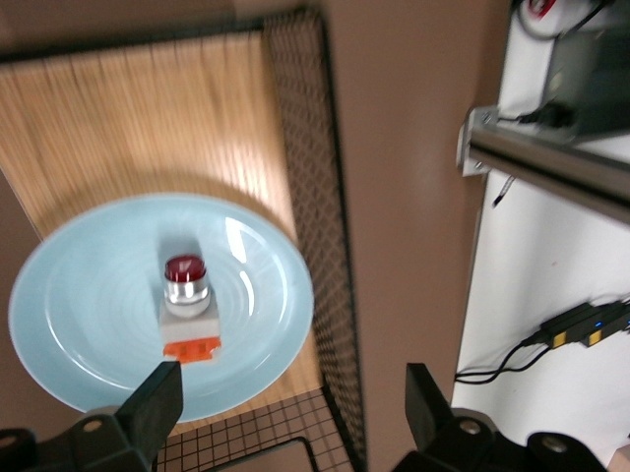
Given the red button and the pale blue plate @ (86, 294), the closer one to the gripper is the red button.
